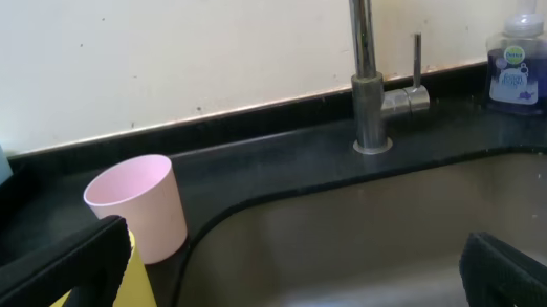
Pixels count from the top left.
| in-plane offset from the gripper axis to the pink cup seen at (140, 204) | left by 13.4 cm, then down by 12.4 cm |
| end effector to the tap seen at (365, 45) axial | 30.1 cm |
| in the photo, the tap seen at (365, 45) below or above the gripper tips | above |
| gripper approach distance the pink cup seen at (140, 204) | 15.1 cm |
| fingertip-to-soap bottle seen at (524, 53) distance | 43.8 cm |
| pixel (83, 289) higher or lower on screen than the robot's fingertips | lower |
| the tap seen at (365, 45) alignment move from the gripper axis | right by 7.1 cm, then down by 2.8 cm |
